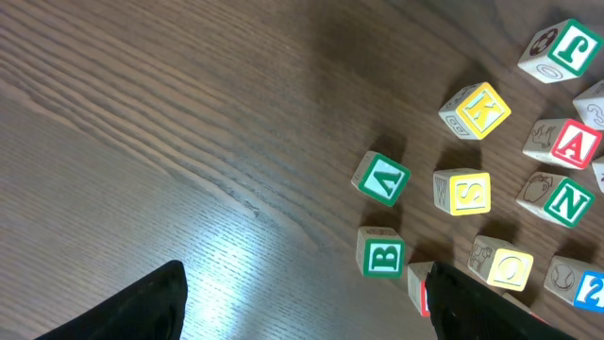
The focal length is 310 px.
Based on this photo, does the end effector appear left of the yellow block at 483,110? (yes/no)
yes

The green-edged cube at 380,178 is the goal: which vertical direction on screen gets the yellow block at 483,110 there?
down

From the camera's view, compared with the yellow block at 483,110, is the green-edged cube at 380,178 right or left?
left

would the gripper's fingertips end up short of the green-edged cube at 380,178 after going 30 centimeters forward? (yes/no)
no

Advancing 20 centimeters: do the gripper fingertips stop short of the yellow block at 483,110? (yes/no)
no

